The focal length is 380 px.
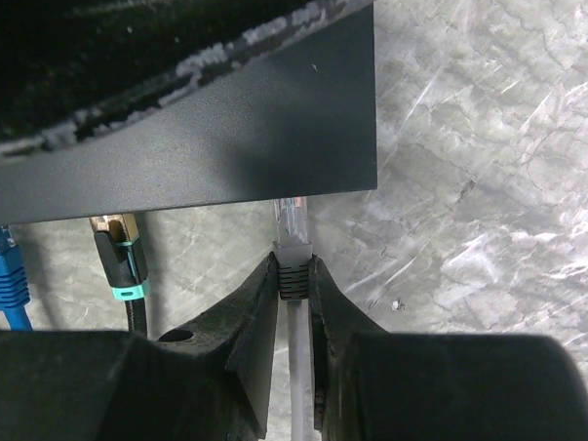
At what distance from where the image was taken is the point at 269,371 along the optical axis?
0.113 m

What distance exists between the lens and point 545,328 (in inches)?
6.54

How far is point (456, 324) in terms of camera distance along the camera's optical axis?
0.540 feet

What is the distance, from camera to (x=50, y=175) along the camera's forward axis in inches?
4.51

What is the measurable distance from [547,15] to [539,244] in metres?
0.084

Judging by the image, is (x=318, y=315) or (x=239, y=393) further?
(x=318, y=315)

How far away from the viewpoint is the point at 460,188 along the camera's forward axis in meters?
0.143

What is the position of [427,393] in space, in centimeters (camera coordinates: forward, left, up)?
(3.0, -1.1, -1.4)

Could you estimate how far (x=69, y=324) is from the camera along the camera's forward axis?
160 mm

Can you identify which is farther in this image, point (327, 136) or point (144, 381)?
point (327, 136)

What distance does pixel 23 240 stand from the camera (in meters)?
0.147

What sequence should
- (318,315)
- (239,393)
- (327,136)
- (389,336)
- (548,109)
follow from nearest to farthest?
(389,336), (239,393), (318,315), (327,136), (548,109)

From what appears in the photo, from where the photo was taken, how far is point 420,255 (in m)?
0.152

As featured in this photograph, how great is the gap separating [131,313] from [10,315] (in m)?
0.041

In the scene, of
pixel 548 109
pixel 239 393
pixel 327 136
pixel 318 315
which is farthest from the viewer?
pixel 548 109

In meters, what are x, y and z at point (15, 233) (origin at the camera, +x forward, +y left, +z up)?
(0.146, 0.105, -0.005)

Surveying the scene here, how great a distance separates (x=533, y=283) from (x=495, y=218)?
0.037 meters

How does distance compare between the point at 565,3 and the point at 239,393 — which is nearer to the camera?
the point at 239,393

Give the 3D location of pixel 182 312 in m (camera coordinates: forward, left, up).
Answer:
(0.159, 0.046, -0.038)

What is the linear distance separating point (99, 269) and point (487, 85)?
0.521ft

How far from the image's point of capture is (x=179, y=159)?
11.4 centimetres

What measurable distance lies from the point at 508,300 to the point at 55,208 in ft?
0.572

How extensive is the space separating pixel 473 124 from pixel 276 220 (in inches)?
3.10
